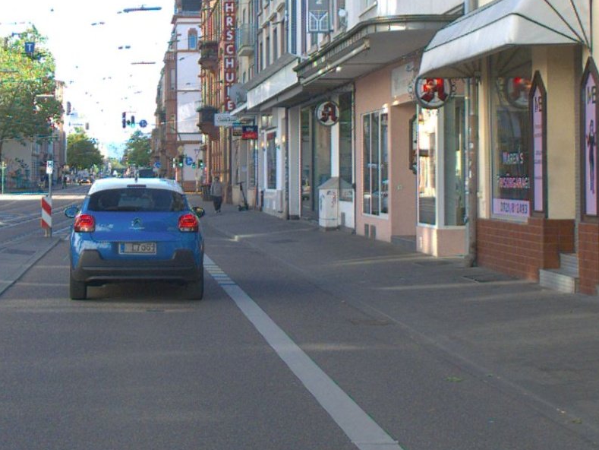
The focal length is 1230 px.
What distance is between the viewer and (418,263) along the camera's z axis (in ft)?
68.0

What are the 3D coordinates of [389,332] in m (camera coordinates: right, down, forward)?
(0.89, 1.02, 12.59)

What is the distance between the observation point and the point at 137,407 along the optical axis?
26.9ft

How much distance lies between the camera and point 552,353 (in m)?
10.8

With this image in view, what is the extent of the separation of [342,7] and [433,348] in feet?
69.8

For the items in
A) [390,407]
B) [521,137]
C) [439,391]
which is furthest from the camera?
[521,137]

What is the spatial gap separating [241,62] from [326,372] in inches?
2024

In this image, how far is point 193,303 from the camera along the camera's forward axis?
1508 centimetres

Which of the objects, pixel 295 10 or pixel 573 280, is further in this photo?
pixel 295 10

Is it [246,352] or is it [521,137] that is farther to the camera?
[521,137]

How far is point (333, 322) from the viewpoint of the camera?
526 inches

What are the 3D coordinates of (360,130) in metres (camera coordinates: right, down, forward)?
(1.42, -2.13, 29.32)

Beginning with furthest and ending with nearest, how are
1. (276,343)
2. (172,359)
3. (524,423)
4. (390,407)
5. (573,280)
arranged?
(573,280) → (276,343) → (172,359) → (390,407) → (524,423)

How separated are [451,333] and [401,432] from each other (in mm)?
4778

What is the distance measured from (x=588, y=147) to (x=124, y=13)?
95.4ft

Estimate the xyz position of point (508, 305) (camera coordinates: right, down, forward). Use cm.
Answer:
(235, 85, 1428)

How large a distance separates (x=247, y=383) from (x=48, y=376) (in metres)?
1.55

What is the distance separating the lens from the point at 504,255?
58.9 ft

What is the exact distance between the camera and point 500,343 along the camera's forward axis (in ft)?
38.1

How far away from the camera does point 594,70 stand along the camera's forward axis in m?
14.6

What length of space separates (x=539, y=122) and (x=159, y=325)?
6.48 metres

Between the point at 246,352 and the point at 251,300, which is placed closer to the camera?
the point at 246,352

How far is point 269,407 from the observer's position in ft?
27.4
